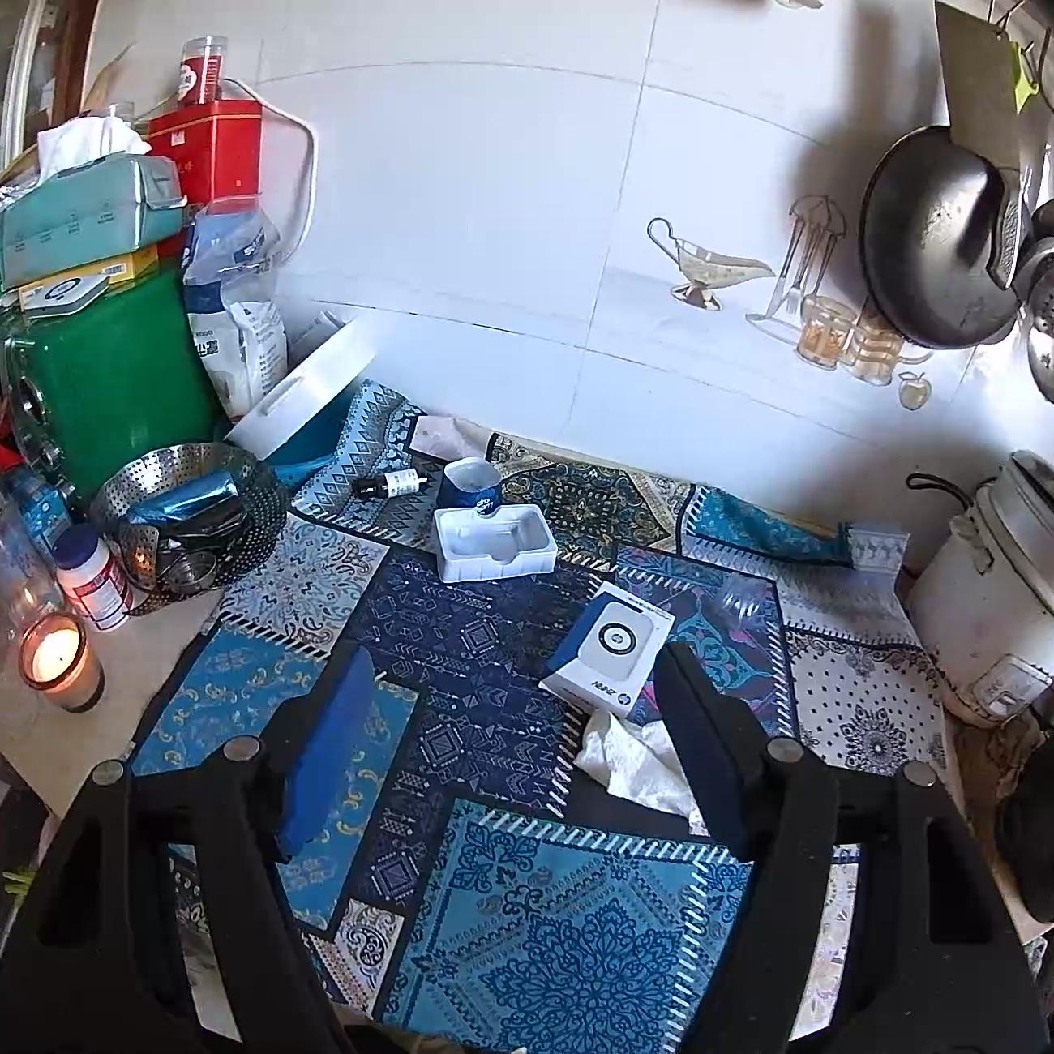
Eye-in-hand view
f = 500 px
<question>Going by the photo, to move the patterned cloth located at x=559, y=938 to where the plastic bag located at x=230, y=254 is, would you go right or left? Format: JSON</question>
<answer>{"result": "left"}</answer>
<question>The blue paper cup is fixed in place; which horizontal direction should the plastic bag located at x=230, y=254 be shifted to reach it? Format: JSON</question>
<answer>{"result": "right"}</answer>
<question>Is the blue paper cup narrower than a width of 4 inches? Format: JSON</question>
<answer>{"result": true}</answer>
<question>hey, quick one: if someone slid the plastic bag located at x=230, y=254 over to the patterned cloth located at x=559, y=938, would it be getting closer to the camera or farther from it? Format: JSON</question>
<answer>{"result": "closer"}</answer>
